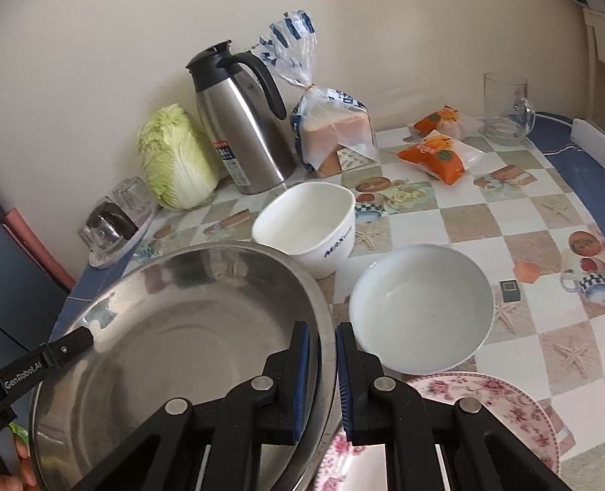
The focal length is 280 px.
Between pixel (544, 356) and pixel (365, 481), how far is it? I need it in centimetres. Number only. 18.3
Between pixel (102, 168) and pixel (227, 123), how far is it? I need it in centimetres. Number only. 55.3
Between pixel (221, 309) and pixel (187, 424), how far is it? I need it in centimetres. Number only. 12.5
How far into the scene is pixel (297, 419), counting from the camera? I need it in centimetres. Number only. 6.6
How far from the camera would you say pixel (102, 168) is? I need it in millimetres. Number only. 673
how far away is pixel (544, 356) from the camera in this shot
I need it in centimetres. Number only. 15.8
